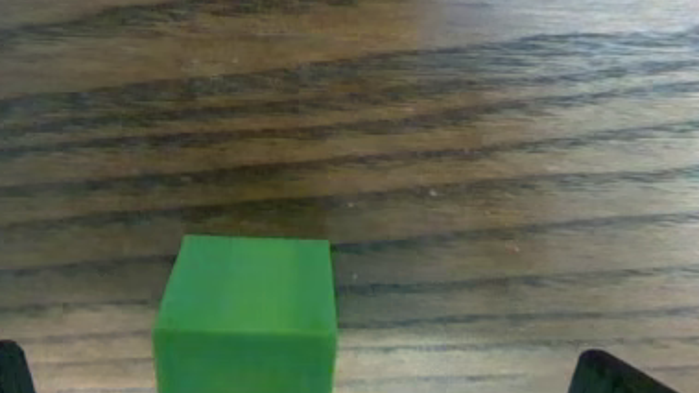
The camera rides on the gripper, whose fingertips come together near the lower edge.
How far apart are the fingertips and the plain green cube, in metres? Reply in plain English. I'd put it at 0.019 m.
